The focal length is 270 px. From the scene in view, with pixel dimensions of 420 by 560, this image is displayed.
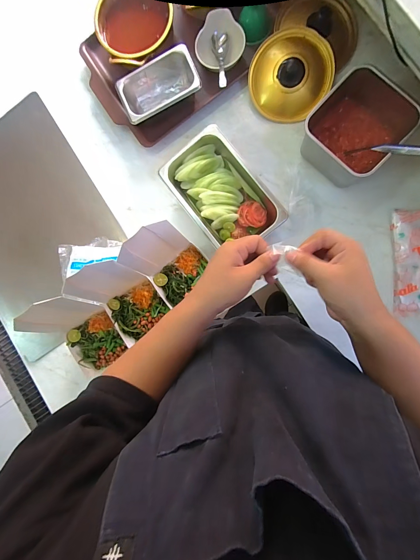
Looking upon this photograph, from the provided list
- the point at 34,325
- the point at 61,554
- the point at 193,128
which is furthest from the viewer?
the point at 193,128

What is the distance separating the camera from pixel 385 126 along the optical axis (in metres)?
0.53

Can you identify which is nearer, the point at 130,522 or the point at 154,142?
the point at 130,522

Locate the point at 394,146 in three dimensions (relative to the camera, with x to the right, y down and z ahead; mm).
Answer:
(316, -228, 458)

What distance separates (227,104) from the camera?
614 mm

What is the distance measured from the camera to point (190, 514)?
167 mm

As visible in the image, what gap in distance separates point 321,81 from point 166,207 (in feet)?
1.39

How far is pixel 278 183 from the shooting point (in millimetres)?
604

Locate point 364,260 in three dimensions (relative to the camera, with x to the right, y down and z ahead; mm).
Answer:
(174, -22, 302)

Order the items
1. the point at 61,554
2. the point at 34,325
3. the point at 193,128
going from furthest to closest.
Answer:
the point at 193,128
the point at 34,325
the point at 61,554

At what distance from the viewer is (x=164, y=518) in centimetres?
16.6

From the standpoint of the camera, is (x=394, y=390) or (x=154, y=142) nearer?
(x=394, y=390)

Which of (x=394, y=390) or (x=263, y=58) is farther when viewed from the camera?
(x=263, y=58)

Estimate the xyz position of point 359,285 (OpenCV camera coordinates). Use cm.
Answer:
(16.4, 0.6, 29.3)

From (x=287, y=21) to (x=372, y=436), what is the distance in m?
0.74

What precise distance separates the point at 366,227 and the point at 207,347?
0.45 meters

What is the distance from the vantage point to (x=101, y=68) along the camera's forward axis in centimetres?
63.8

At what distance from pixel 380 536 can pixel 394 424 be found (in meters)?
0.09

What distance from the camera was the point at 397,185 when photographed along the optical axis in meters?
0.55

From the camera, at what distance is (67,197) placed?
690 mm

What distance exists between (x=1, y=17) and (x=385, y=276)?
7.430 ft

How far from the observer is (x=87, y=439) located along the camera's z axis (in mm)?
265

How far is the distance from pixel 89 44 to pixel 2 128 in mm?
313
